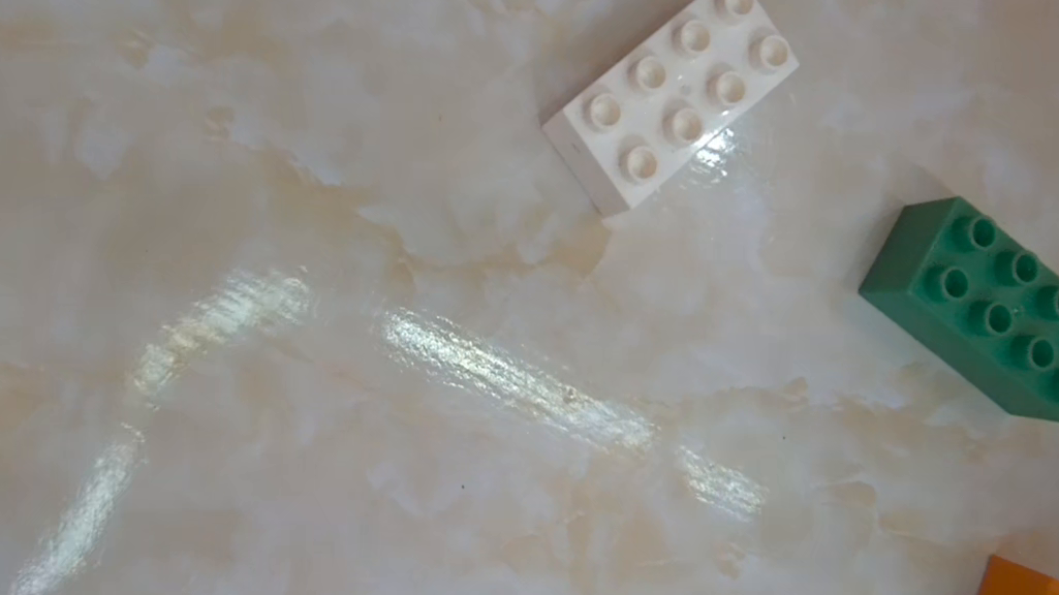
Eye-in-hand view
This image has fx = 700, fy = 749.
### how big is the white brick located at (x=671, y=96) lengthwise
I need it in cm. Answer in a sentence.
The real-world length of the white brick located at (x=671, y=96) comes to approximately 6.7 centimeters.

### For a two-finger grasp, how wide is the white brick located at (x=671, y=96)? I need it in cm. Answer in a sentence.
For the white brick located at (x=671, y=96), the width is 2.9 centimeters.

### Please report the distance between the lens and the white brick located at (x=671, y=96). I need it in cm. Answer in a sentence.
From the lens, the white brick located at (x=671, y=96) is about 18.6 centimeters away.

